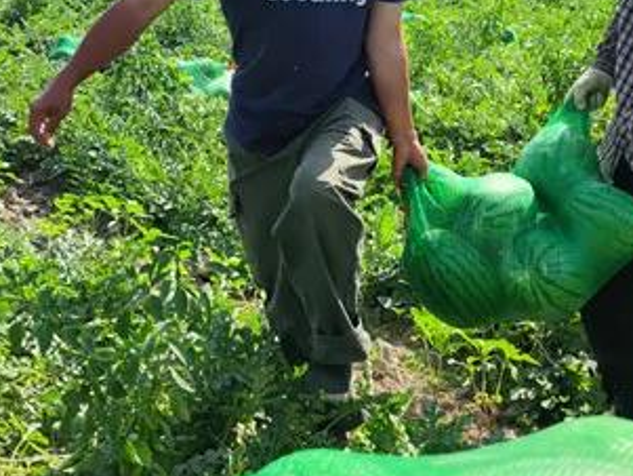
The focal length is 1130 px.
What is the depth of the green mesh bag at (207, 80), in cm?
658.6
